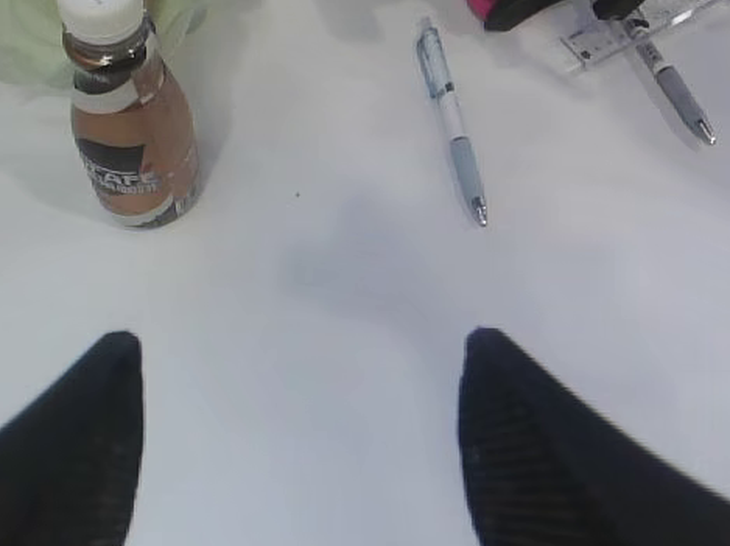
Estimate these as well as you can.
For the fingers to line up with the bottle near (133, 122), the hand should shift 0.07 metres left.
The distance from the camera to the bottle near (133, 122) is 0.34 metres.
